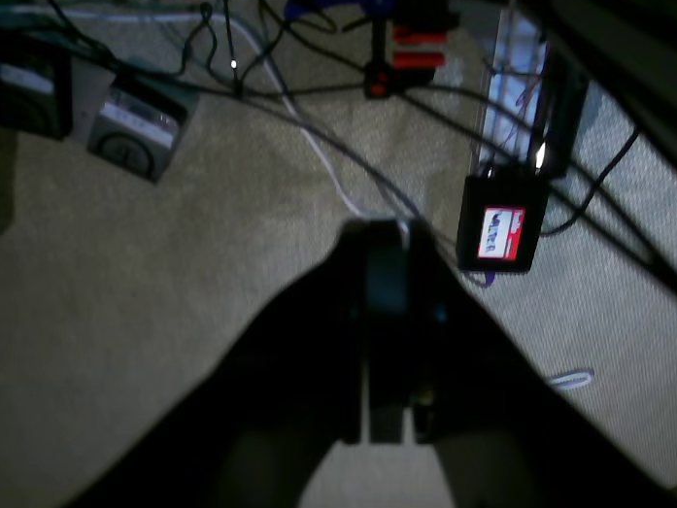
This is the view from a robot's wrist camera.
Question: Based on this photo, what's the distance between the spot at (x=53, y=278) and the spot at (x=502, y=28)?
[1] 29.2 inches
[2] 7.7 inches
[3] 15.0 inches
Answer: 1

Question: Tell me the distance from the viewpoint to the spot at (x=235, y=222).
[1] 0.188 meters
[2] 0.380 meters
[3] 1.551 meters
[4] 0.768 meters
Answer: 4

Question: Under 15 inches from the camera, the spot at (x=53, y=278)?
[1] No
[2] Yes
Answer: 1

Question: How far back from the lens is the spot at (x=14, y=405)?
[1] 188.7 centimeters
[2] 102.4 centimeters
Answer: 2

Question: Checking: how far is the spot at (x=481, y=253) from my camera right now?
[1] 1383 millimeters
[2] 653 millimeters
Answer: 2

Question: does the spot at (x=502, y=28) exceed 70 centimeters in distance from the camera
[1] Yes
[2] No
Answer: 2

